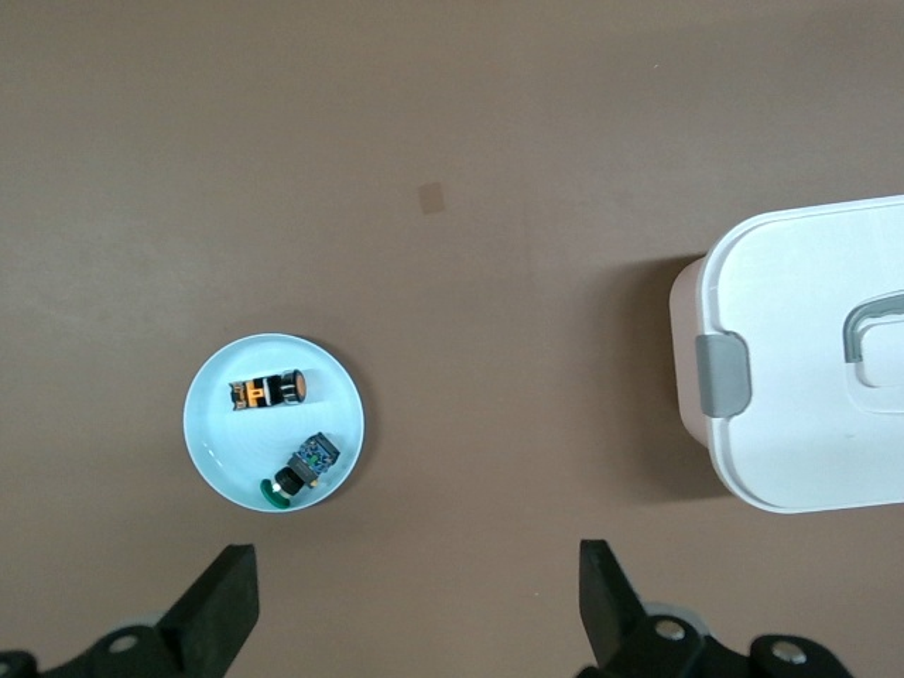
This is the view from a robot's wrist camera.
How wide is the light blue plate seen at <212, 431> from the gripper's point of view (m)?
0.189 m
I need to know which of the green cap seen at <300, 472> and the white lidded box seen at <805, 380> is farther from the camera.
The green cap
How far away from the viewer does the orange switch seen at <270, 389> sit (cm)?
53.6 cm
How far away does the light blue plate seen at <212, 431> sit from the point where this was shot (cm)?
57.5 cm
